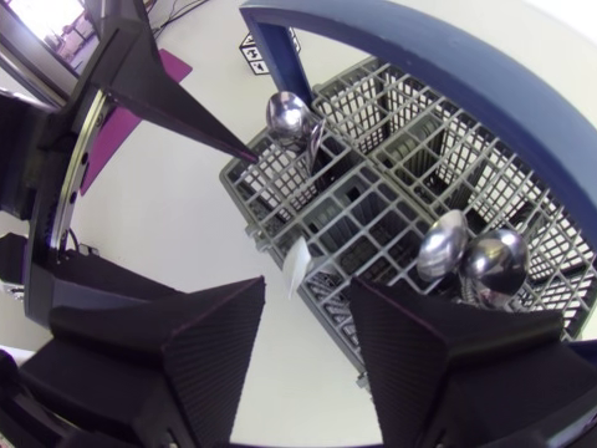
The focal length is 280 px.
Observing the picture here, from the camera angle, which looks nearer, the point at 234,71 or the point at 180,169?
the point at 180,169

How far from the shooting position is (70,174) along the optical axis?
10.0 cm

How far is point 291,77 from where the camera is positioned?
0.14 meters

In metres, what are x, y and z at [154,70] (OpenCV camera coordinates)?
(-0.060, -0.062, 0.093)

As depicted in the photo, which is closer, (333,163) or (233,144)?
(233,144)

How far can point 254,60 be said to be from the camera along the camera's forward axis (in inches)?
14.03

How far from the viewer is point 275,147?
17.6cm

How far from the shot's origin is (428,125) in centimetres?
15.5

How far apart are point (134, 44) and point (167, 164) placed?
324mm

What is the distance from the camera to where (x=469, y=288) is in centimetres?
10.2

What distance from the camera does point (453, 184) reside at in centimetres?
12.9

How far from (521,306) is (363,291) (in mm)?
81

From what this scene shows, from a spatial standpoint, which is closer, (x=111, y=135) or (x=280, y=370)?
(x=280, y=370)

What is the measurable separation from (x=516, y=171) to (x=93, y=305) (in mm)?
225

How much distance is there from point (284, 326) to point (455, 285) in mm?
178

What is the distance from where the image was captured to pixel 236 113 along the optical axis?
0.37 metres

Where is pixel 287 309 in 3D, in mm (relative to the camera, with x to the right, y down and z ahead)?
(-10, 81, 260)
